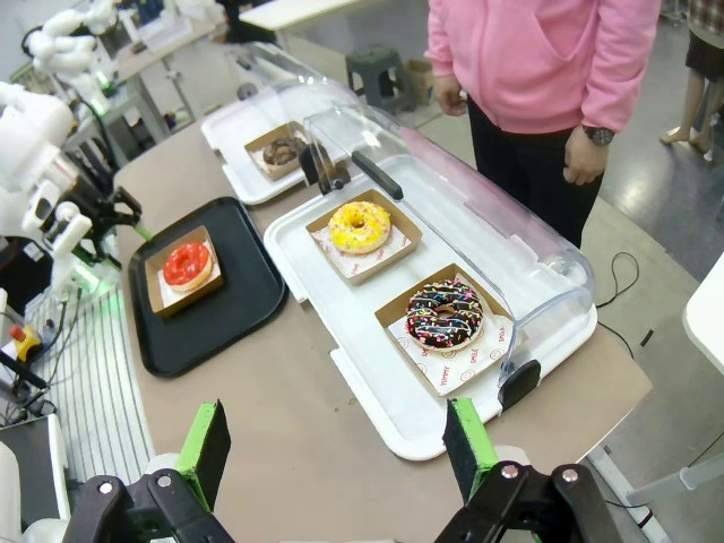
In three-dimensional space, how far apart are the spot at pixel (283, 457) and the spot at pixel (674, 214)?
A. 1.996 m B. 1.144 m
A
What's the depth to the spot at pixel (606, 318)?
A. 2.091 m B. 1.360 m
B
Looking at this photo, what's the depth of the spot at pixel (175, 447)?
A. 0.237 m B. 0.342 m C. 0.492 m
C
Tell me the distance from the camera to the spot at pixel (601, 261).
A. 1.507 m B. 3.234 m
A
